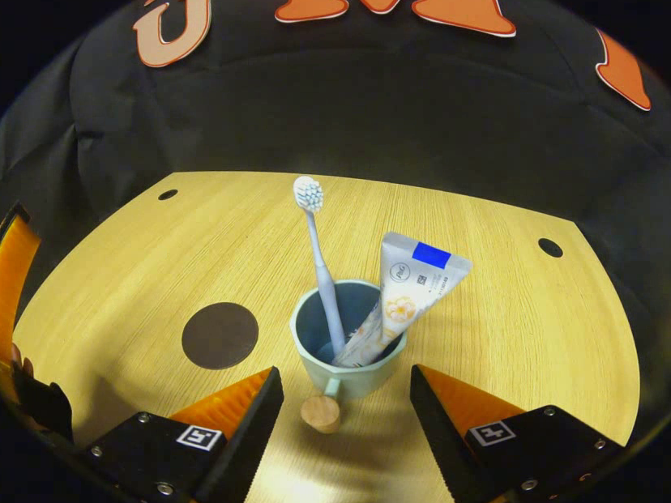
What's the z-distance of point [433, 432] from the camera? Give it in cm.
8.7 cm
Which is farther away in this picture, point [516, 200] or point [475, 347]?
point [516, 200]
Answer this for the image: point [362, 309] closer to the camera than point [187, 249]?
yes
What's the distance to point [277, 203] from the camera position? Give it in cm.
45.3 cm
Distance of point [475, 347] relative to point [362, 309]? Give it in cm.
14.5 cm
